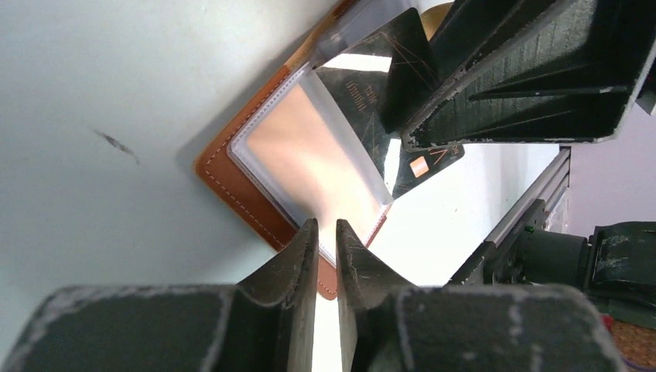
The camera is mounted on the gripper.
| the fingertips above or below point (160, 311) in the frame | above |
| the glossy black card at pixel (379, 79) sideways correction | 24mm to the right |
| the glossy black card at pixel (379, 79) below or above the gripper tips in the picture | above |
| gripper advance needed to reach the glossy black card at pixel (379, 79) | 52mm |
